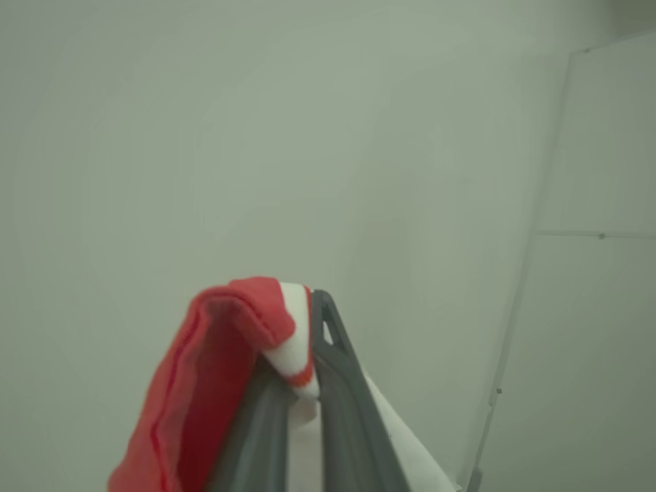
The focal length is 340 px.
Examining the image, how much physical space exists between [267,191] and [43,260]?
0.314 meters

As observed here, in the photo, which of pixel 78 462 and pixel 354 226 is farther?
pixel 354 226

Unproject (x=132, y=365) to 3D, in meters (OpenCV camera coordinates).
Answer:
(-0.287, 0.175, 0.459)

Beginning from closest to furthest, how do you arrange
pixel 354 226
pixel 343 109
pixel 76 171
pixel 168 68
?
pixel 76 171 → pixel 168 68 → pixel 343 109 → pixel 354 226

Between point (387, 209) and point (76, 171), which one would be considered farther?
point (387, 209)

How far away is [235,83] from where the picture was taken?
0.487m

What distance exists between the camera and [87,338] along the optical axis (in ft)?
1.380

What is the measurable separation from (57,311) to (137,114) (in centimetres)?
27.5

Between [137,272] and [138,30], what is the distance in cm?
31.0

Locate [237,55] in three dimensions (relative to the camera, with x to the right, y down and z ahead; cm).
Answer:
(-12.8, -26.7, 48.0)

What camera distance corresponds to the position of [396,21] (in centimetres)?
60.8

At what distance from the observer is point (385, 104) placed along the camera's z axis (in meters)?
0.648

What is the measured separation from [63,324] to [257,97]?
413 mm

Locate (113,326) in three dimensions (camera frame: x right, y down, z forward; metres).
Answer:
(-0.300, 0.112, 0.439)

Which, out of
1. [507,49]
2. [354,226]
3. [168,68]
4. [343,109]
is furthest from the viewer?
[507,49]

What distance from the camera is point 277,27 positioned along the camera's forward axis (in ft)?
1.630

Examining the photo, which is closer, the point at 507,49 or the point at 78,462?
the point at 78,462

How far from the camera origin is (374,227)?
690 mm

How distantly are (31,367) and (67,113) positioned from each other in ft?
1.053

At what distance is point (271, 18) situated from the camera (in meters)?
0.489

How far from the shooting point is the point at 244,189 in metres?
0.520

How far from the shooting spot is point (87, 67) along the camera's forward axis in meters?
0.390

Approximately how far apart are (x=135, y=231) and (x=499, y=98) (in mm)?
871
